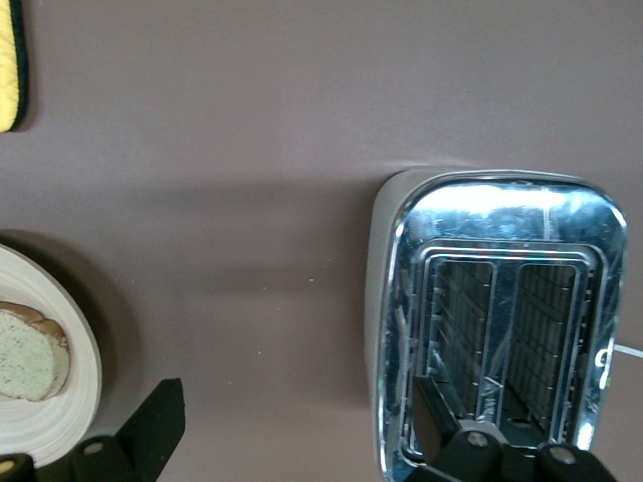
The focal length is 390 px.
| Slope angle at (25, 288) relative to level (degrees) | 18 |
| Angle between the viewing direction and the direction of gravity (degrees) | 12 |
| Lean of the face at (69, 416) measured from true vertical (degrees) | 73 |
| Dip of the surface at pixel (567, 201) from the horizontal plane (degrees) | 14 |
